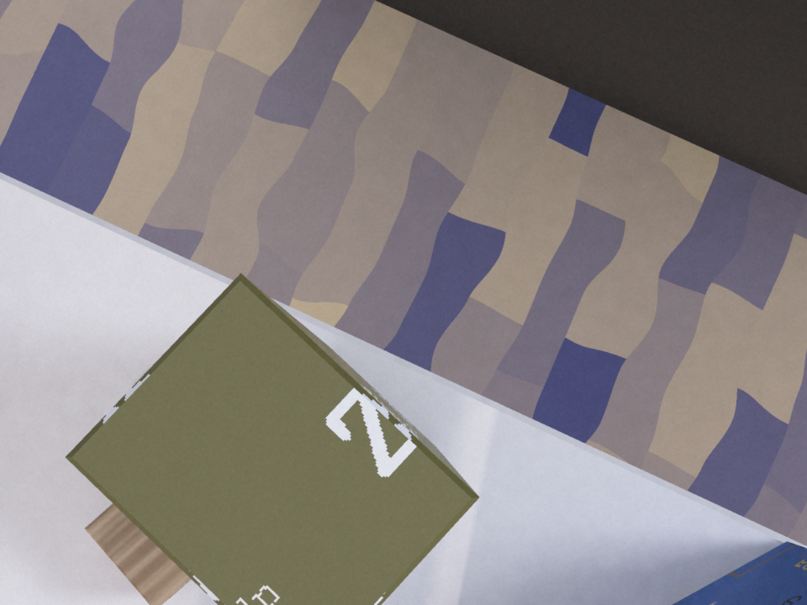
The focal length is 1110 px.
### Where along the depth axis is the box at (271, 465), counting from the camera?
14.6 centimetres

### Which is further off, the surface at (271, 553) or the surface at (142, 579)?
The surface at (142, 579)

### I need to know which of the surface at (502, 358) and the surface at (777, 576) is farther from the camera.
The surface at (502, 358)

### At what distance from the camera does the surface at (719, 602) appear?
30.7 centimetres

